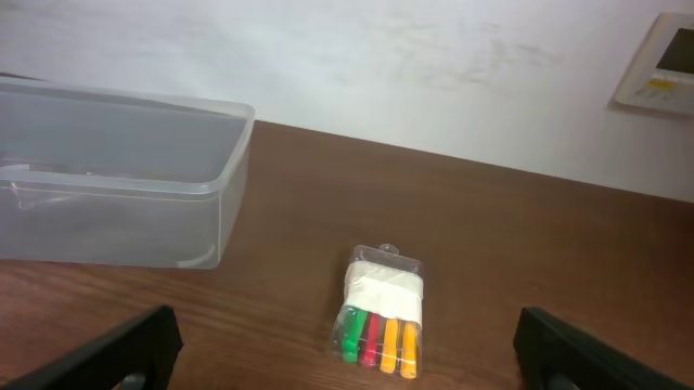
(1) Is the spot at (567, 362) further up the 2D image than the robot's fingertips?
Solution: No.
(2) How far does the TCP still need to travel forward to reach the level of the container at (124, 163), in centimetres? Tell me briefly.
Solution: 33.5 cm ahead.
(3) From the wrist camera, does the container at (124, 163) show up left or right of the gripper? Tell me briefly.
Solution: Looks like left.
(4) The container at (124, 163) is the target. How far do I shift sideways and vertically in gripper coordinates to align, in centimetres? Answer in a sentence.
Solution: It's 27.4 cm to the left and 7.4 cm down in the gripper's frame.
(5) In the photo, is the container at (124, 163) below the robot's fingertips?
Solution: No.
